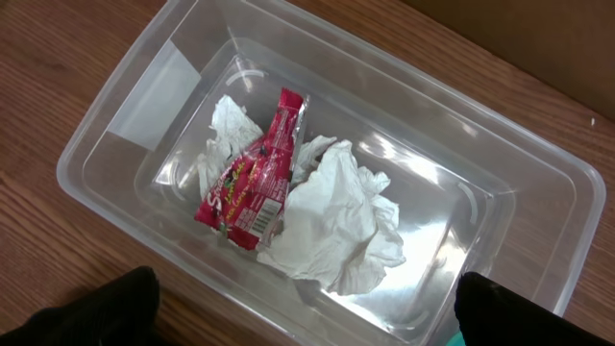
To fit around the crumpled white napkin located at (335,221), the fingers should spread 10.3 centimeters.
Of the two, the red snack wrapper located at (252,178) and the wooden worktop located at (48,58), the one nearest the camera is the red snack wrapper.
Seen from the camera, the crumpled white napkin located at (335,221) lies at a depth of 26.5 centimeters.
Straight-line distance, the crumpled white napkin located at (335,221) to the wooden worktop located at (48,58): 34.0 centimeters.
